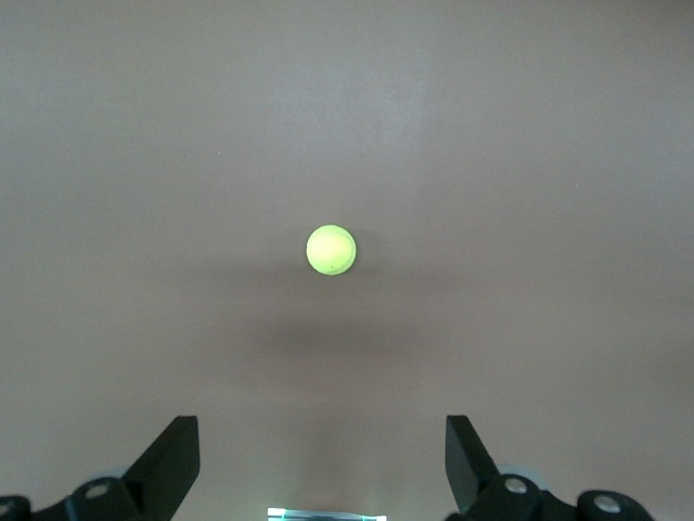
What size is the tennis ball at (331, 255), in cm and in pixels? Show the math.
Actual span ≈ 6.5 cm
Edges: (331, 225), (331, 275)
Span in pixels = 275 − 225 = 50 px
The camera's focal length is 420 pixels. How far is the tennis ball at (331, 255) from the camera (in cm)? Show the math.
Depth = focal length × actual span ÷ span in pixels = 420 × 6.5 ÷ 50 = 54.6 cm
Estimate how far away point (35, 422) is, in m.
0.65
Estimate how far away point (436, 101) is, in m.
0.55
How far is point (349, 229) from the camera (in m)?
0.59
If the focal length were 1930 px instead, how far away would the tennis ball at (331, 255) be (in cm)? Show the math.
Depth = focal length × actual span ÷ span in pixels = 1930 × 6.5 ÷ 50 = 250.9 cm
